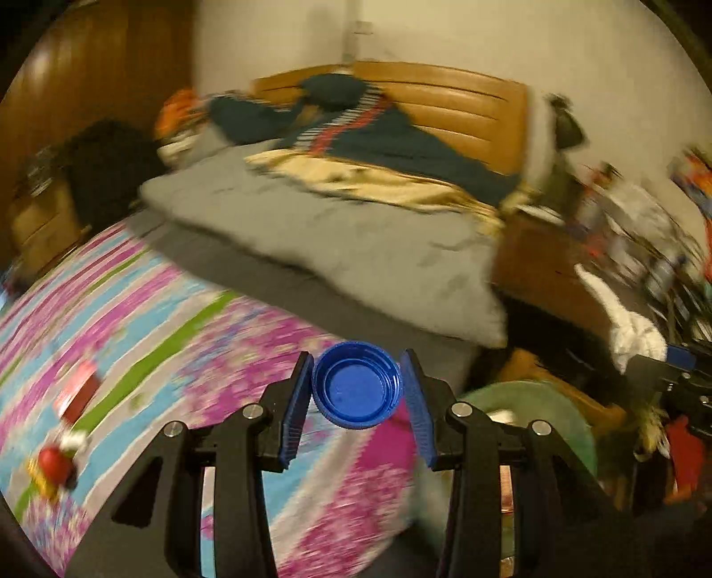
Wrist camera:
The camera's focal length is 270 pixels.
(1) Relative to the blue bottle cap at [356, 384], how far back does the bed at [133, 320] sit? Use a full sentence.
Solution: Depth-wise, the bed at [133, 320] exceeds the blue bottle cap at [356, 384] by 13.2 inches.
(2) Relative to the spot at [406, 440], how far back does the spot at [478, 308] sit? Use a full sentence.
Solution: Depth-wise, the spot at [478, 308] exceeds the spot at [406, 440] by 4.8 inches.
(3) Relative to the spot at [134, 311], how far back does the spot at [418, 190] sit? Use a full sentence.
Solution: Depth-wise, the spot at [418, 190] exceeds the spot at [134, 311] by 7.4 inches.
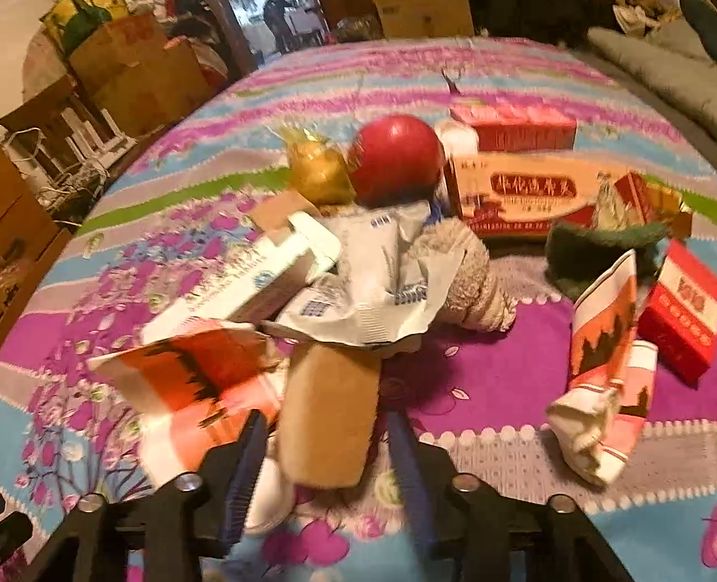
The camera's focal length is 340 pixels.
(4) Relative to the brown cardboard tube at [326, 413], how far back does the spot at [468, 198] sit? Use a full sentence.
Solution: Depth-wise, the spot at [468, 198] exceeds the brown cardboard tube at [326, 413] by 2.9 inches.
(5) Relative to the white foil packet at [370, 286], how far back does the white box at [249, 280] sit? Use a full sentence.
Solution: Depth-wise, the white box at [249, 280] exceeds the white foil packet at [370, 286] by 1.1 inches.
